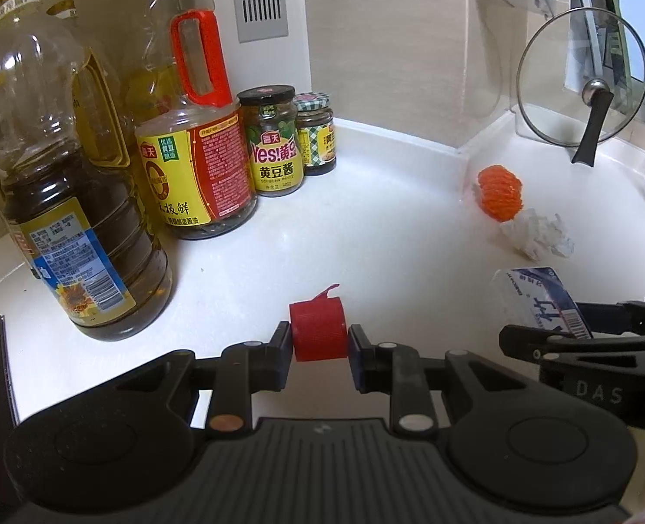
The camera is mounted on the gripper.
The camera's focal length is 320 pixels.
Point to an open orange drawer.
can't see any open orange drawer
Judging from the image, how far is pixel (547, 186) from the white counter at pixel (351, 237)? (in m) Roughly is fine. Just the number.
0.32
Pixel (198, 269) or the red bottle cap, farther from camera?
pixel (198, 269)
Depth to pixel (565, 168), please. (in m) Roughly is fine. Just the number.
0.43
